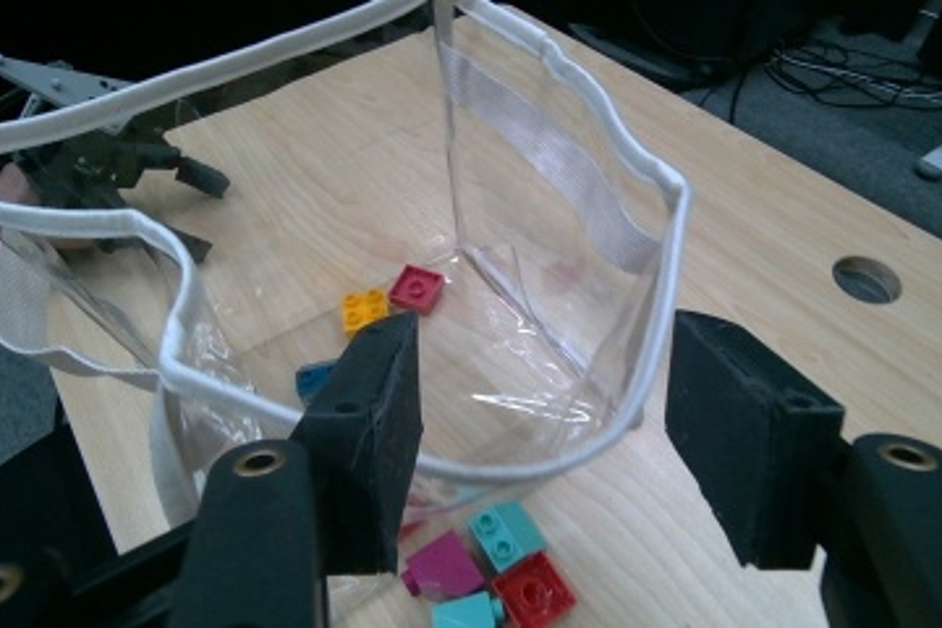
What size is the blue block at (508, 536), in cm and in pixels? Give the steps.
Real span ≈ 2.9 cm
Edge pixels: (492, 508), (521, 558)
Apparent span = sqrt((521 - 492)^2 + (558 - 508)^2) = 58 px
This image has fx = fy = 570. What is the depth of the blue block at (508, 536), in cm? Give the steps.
Depth = focal length * real span / apparent span = 570 * 2.9 / 58 = 28.5 cm
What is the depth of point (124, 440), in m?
0.36
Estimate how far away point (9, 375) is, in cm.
118.8
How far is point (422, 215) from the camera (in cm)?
48.6
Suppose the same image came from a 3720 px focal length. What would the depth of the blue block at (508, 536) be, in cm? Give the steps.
Depth = focal length * real span / apparent span = 3720 * 2.9 / 58 = 186.0 cm
